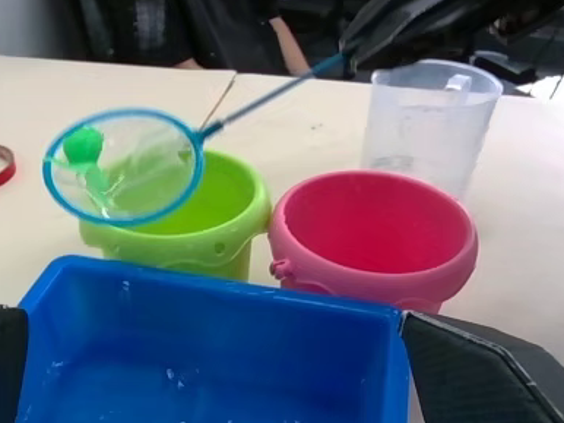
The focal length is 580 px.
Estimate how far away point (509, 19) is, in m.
0.23
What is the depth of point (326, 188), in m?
0.32
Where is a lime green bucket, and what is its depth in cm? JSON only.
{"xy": [205, 239], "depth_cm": 28.4}
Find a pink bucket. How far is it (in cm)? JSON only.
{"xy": [370, 236], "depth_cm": 33.7}
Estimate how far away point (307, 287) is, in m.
0.27
